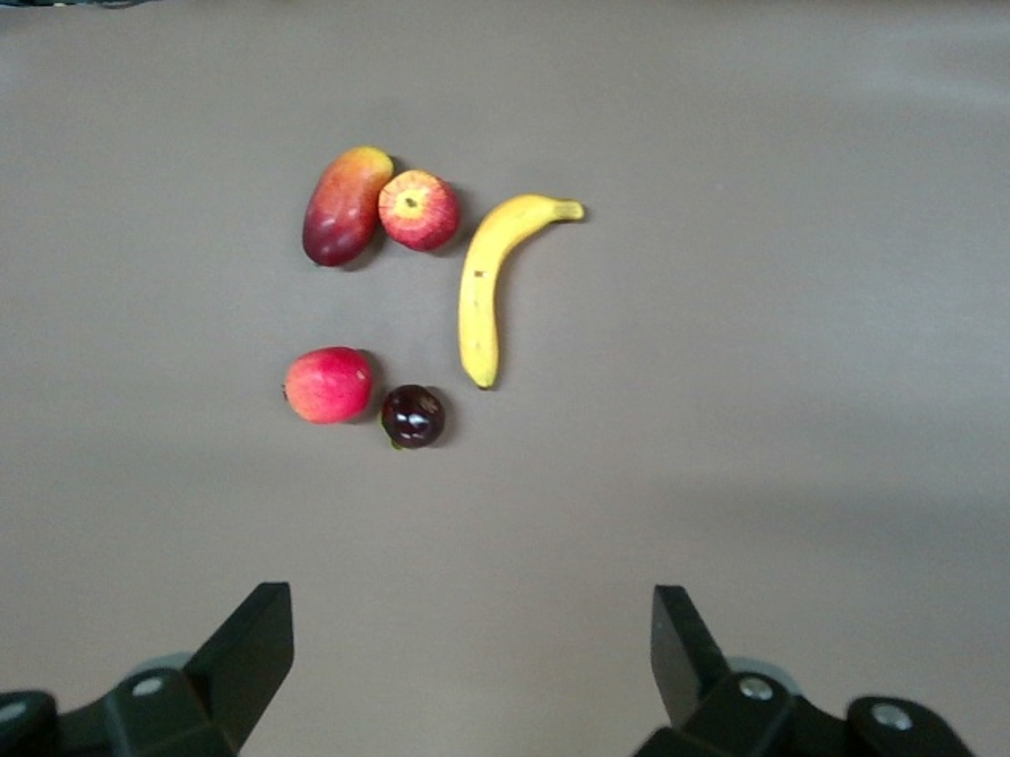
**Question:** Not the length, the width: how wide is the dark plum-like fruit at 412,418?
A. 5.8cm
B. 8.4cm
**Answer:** A.

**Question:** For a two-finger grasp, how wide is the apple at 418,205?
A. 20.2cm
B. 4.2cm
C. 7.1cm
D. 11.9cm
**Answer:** C.

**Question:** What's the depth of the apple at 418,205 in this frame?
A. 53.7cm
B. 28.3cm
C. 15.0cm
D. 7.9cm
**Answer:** A.

